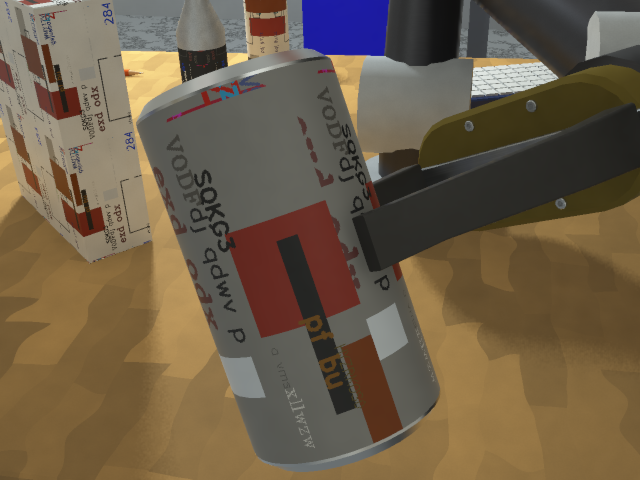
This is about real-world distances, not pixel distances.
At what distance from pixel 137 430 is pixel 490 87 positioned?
671 millimetres

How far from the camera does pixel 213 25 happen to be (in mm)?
807

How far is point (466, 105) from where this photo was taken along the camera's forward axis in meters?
0.585

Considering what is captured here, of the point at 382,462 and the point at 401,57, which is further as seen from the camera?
the point at 401,57

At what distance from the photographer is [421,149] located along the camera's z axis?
1.144 ft

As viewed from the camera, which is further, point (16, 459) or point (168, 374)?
point (168, 374)

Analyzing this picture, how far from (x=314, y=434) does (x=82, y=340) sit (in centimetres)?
34.9

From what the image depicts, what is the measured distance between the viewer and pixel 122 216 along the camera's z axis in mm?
610

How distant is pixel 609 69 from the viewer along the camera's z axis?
0.279 m

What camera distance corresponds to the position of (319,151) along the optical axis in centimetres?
20.8

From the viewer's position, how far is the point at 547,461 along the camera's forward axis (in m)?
0.406

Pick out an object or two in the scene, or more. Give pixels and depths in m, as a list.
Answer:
- can (289, 260): 0.205 m

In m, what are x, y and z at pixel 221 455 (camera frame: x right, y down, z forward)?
(-0.057, 0.125, 0.417)

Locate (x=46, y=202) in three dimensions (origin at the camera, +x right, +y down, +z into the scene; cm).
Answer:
(-25.0, -3.4, 65.6)

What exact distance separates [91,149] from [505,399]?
0.364 meters

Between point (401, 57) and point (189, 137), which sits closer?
point (189, 137)

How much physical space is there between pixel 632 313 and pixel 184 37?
21.68 inches

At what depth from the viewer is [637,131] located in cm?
25.4
